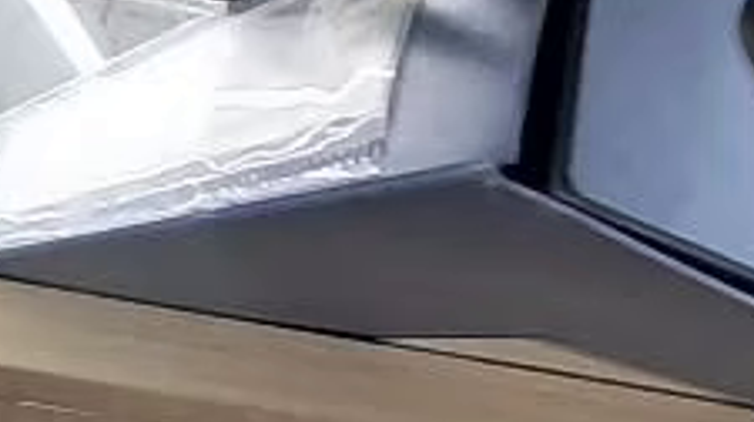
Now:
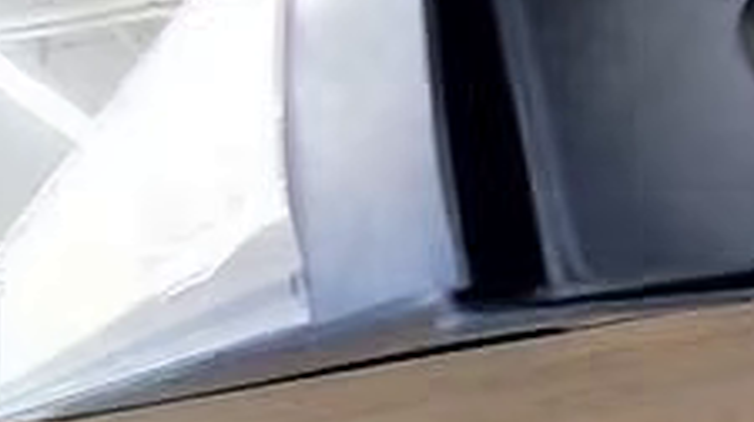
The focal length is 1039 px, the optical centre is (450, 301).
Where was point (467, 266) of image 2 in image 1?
moved
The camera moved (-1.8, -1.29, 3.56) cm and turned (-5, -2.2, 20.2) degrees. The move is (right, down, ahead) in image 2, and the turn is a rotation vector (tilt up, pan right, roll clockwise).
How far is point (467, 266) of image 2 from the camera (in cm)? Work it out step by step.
In image 1: it moved, so can't triangulate
Depth ≈ 7.4 cm
